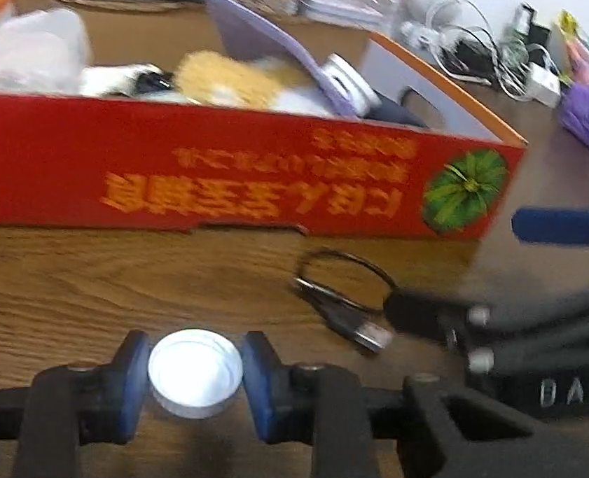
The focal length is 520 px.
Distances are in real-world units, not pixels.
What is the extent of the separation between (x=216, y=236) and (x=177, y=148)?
0.056m

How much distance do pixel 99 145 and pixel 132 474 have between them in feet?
0.442

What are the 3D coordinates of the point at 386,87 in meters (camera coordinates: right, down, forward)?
(0.082, -0.127, 0.432)

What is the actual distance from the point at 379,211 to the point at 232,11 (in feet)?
0.502

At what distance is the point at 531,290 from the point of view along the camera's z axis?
30.1 centimetres

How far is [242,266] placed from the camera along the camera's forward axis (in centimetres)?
24.8

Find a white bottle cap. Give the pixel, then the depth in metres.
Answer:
[196, 373], 0.144 metres

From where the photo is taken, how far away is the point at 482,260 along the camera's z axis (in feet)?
1.025

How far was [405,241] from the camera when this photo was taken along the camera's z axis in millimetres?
305

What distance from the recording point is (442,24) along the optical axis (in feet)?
2.402

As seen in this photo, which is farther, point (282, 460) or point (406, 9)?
point (406, 9)

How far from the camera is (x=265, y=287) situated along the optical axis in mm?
241

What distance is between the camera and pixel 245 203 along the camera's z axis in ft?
0.833

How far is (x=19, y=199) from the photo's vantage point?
0.215 metres

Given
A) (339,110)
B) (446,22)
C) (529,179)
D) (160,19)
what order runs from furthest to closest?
(446,22) > (529,179) > (160,19) > (339,110)

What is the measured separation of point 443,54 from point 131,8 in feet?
1.846

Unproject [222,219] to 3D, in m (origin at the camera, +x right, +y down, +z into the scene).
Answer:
(-0.035, -0.010, 0.256)

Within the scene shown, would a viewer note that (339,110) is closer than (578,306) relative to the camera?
No

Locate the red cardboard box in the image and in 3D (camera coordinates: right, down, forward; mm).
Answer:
[202, 183], at (-42, -26, 239)
